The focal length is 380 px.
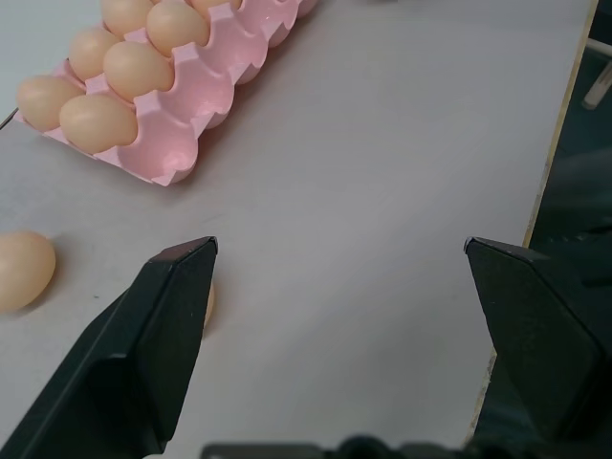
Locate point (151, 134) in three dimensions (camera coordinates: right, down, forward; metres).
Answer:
(-0.100, -0.063, 0.243)

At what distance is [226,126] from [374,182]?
113 mm

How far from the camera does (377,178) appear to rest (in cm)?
23.6

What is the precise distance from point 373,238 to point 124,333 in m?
0.171

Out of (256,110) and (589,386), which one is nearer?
(589,386)

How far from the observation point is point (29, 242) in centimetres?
21.1

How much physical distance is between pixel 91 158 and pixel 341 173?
7.07 inches

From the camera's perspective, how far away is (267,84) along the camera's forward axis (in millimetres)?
280

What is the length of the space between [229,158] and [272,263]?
3.31 inches

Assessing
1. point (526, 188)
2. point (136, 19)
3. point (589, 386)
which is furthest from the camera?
point (136, 19)

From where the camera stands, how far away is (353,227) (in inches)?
8.72

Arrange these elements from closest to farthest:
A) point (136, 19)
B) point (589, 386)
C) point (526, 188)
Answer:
point (589, 386) → point (526, 188) → point (136, 19)

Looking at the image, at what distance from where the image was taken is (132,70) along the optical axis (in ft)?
0.788

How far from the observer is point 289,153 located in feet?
0.822

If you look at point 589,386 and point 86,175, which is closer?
point 589,386

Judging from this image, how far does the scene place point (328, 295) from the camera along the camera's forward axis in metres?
0.203

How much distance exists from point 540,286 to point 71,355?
0.085m

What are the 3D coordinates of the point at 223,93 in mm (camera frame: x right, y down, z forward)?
(-56, -94, 255)

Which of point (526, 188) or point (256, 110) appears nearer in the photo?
point (526, 188)

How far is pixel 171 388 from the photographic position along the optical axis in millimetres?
70

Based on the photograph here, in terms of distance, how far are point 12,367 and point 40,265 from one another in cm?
5.8

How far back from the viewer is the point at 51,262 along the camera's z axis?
217mm

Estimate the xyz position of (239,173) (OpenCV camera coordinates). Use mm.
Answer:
(-44, -38, 248)
